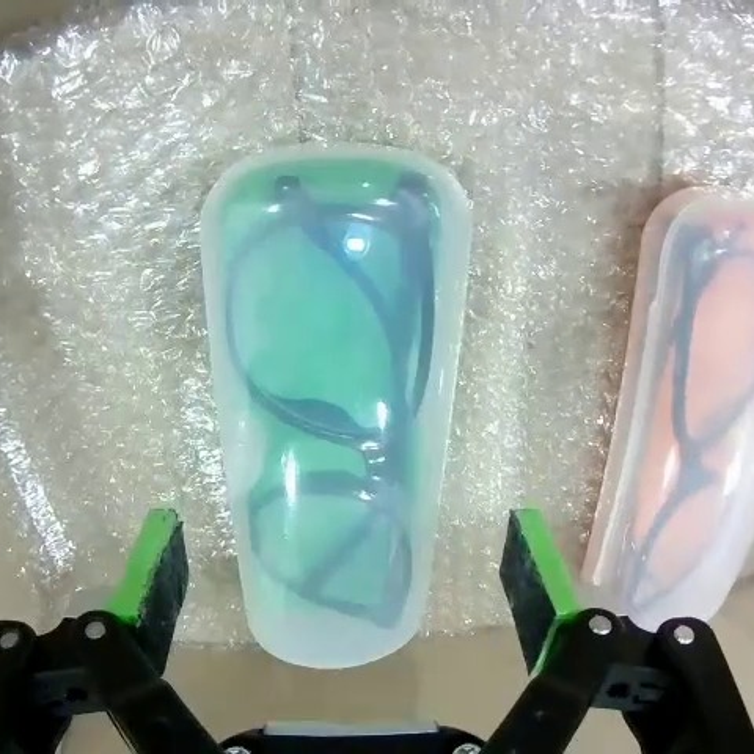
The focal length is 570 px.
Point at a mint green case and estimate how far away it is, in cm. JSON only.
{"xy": [329, 409], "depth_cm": 14.3}
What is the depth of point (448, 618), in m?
0.217
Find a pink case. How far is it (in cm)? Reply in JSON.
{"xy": [712, 401], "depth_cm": 14.4}
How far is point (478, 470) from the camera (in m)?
0.181
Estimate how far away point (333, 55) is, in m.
0.121
